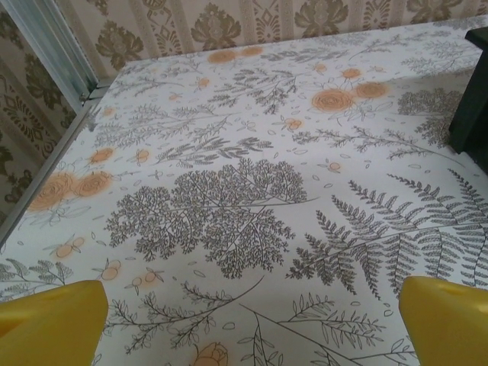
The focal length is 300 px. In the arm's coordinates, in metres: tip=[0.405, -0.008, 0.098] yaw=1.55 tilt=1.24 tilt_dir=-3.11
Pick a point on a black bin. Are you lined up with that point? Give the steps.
Black bin: pixel (473, 100)
Spot straight below the gripper: (274, 362)
Offset right in the image ≈ 0.151 m
Offset up in the image ≈ 0.143 m
Image right, in the arm's axes = (cos(yaw), sin(yaw)) = (cos(1.55), sin(1.55)) = (0.021, 1.000)
Image up, in the arm's axes = (-sin(yaw), cos(yaw)) = (-1.000, 0.021)
Move = offset right × image right + offset up × image up = 0.151 × (0.021, 1.000) + 0.143 × (-1.000, 0.021) = (-0.140, 0.154) m
New position = tip + move = (0.405, -0.008) + (-0.140, 0.154) = (0.265, 0.146) m
Distance to move = √((-0.140)² + 0.154²) = 0.208 m
Lined up (within 0.02 m)? 0.208 ≥ 0.02, so no
